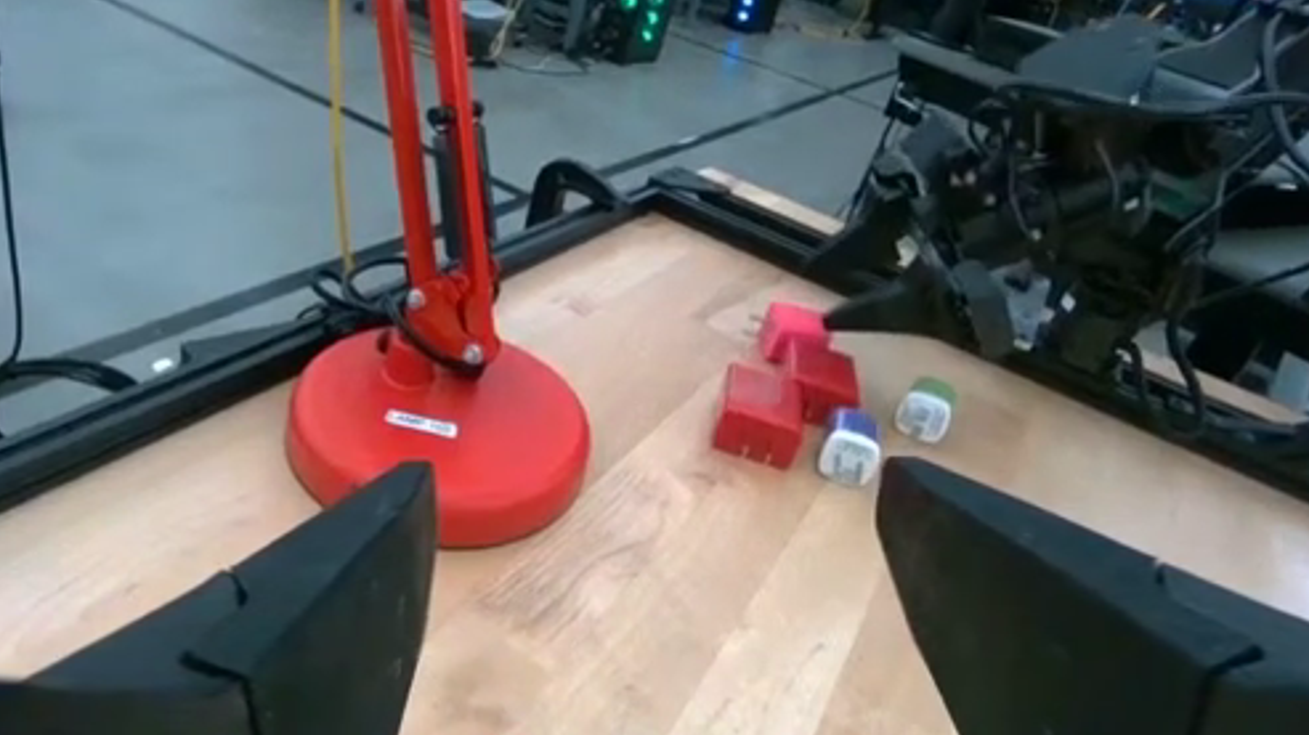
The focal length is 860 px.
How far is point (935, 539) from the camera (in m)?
0.092
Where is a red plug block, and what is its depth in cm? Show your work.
Pixel: (795, 330)
Endpoints: (760, 333), (827, 333)
Apparent size = 827 - 760 = 67 px
Real size ≈ 4.2 cm
Distance = focal length × real size / apparent size = 860 × 4.2 / 67 = 53.9 cm
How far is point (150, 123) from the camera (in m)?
2.778
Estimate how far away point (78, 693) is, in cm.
4.3
